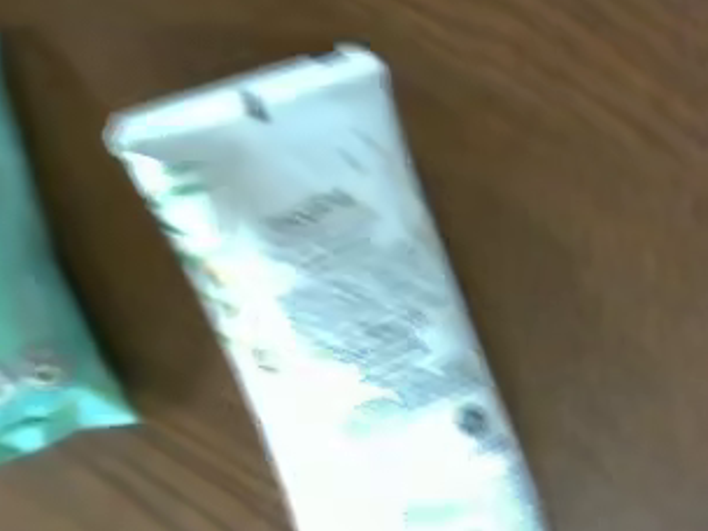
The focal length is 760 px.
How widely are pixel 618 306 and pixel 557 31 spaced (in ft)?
0.250

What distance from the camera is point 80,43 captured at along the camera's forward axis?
22.4 centimetres

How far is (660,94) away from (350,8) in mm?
86

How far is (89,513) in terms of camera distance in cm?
22.7

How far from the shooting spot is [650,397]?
0.711 feet

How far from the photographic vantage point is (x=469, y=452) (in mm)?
200

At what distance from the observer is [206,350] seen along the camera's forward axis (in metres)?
0.224

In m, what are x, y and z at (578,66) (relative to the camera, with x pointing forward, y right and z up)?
(0.216, 0.059, 0.053)

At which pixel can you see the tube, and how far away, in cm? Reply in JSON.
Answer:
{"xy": [387, 406], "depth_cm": 19.5}

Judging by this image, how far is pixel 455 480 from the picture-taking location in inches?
7.88

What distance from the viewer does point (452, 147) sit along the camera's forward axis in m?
0.219

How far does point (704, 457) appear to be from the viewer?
0.709ft

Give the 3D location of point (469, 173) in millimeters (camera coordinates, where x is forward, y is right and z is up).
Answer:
(219, 31, 25)

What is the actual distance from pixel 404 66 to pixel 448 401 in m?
0.094

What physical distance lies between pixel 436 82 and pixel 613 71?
4.6cm
